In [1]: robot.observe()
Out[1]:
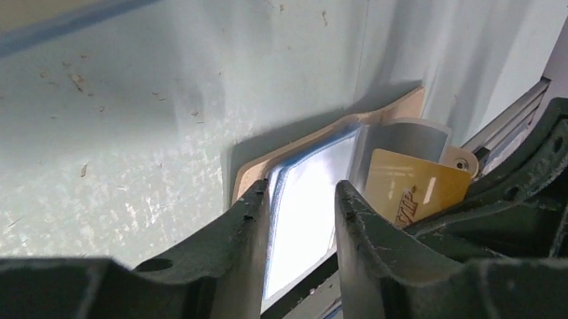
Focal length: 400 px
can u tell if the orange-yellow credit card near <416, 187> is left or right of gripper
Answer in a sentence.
Compared with the jaws, the orange-yellow credit card near <416, 187> is off to the right.
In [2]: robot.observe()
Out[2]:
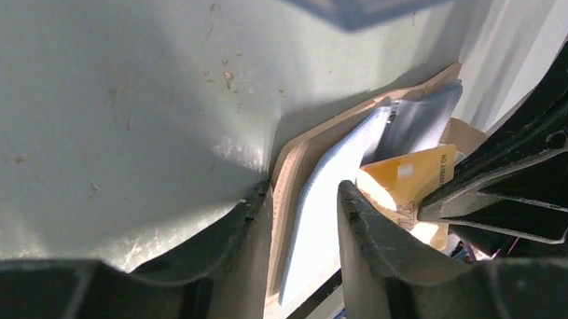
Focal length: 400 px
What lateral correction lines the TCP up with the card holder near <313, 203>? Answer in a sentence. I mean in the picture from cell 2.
Relative to the jaws, the side-to-side position of the card holder near <313, 203> is 0.005m to the right.
